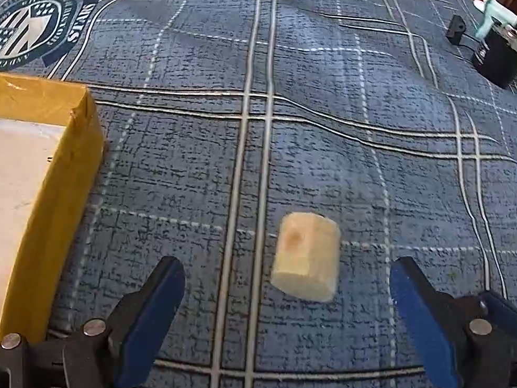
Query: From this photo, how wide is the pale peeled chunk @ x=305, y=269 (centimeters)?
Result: Probably around 3 cm.
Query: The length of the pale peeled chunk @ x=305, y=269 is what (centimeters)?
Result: Estimated 4 cm.
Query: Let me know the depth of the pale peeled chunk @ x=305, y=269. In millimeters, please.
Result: About 123 mm from the camera.
